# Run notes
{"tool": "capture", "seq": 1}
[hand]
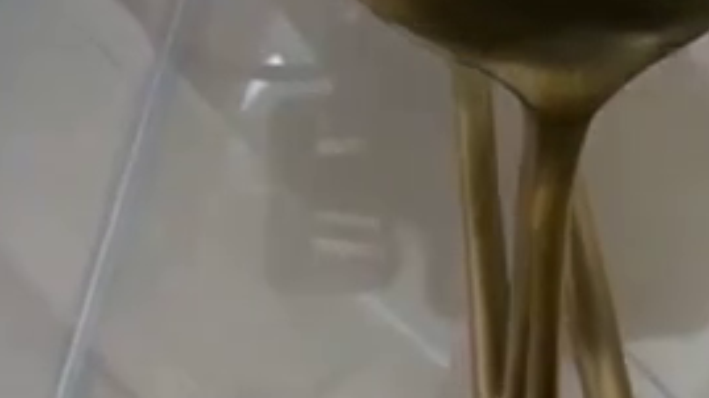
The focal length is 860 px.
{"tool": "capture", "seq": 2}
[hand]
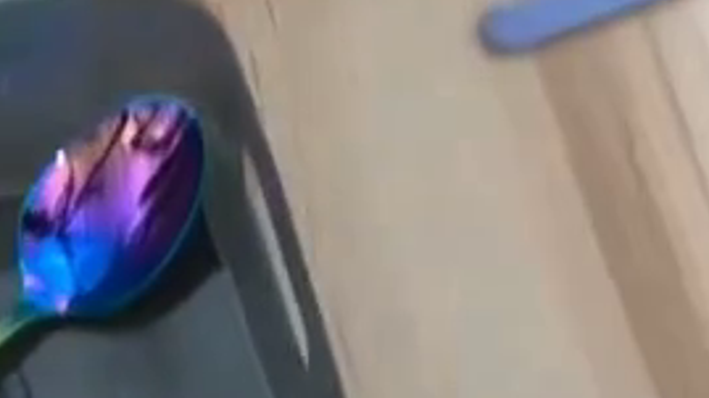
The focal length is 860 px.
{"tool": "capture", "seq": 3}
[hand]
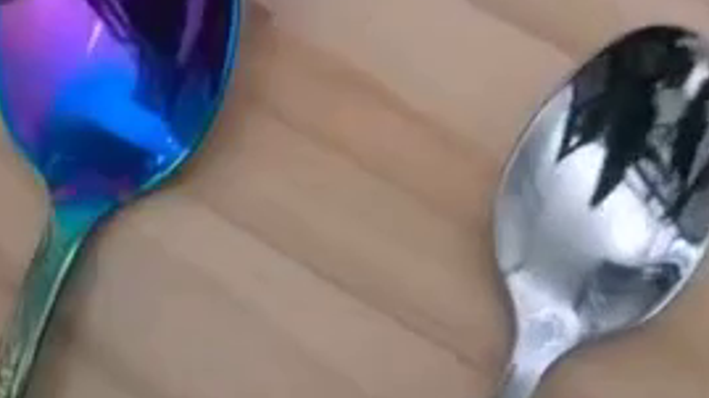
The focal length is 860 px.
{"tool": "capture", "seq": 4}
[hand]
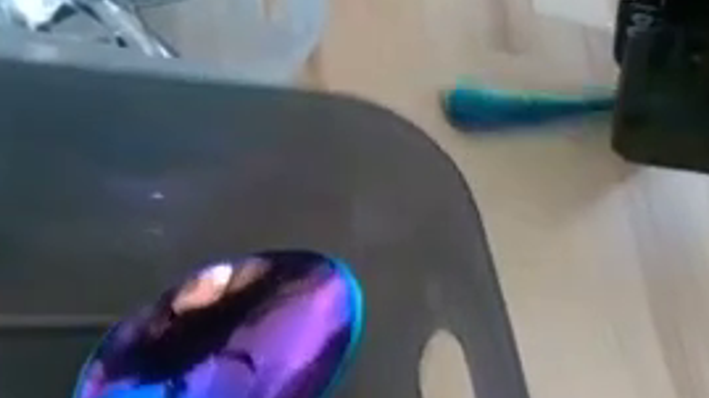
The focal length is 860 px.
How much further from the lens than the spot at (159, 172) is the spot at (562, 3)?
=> Approximately 180 millimeters
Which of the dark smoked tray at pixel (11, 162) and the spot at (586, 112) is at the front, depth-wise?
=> The dark smoked tray at pixel (11, 162)
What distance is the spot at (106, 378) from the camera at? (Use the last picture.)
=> Approximately 175 millimeters
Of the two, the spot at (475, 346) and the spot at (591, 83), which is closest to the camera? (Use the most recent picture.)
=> The spot at (475, 346)
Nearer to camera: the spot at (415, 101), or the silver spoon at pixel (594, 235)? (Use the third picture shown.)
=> The silver spoon at pixel (594, 235)
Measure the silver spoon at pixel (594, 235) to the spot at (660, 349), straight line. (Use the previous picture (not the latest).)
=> Approximately 25 millimeters
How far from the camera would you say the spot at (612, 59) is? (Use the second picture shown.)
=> Approximately 324 millimeters
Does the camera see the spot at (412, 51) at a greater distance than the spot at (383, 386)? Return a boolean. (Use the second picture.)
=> True
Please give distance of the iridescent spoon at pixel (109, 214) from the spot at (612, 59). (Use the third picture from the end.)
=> Approximately 195 millimeters
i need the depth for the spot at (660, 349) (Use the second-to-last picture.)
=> Approximately 135 millimeters
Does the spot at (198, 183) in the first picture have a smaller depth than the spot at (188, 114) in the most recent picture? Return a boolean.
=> True
